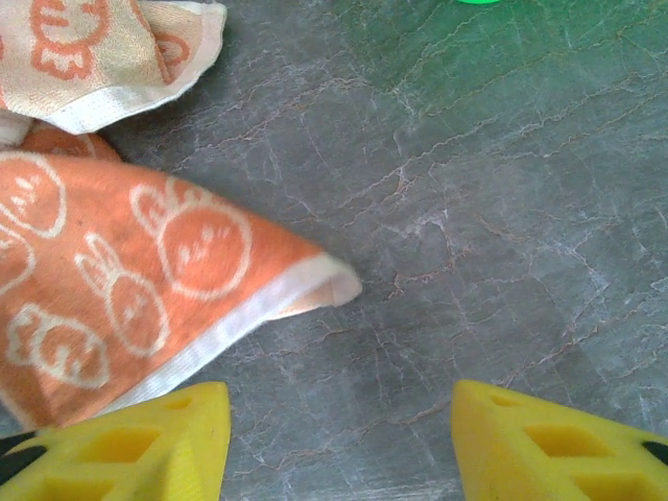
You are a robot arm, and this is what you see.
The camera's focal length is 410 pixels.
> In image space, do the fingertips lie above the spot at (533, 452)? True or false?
True.
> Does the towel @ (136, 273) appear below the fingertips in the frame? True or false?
False.
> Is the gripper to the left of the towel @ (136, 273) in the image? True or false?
False.
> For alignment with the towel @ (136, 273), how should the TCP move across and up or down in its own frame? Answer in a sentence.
Move the gripper 99 millimetres to the left and 26 millimetres down.
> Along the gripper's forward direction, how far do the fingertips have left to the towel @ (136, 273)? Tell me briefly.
Still 105 millimetres.
